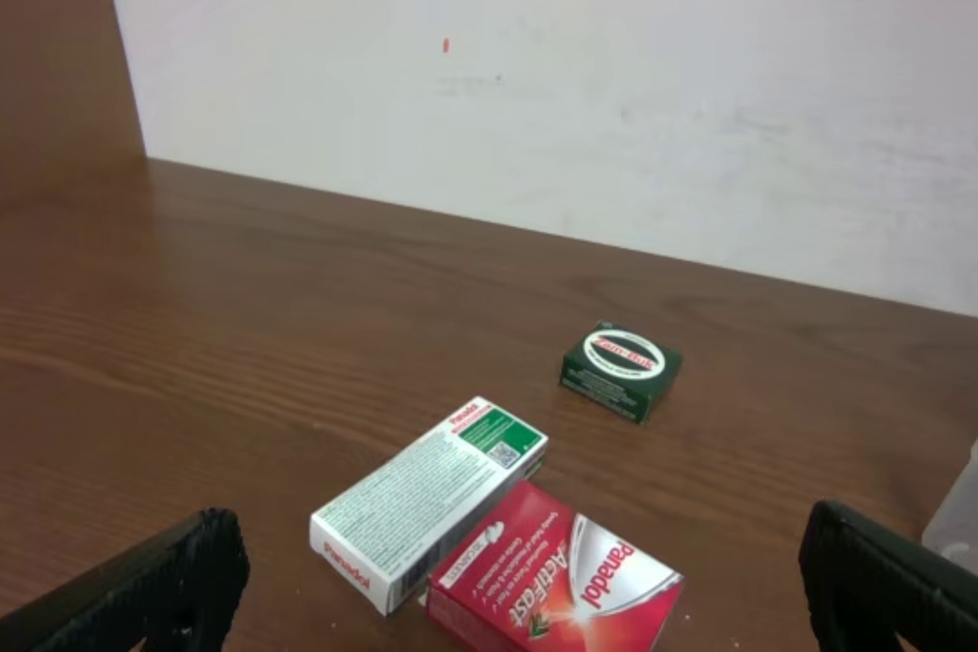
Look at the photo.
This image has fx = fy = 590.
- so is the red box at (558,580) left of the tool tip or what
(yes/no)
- No
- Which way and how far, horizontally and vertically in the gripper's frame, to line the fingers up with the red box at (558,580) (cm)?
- Right: 2.1 centimeters; down: 13.0 centimeters
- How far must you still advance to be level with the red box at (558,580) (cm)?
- 10.3 centimeters
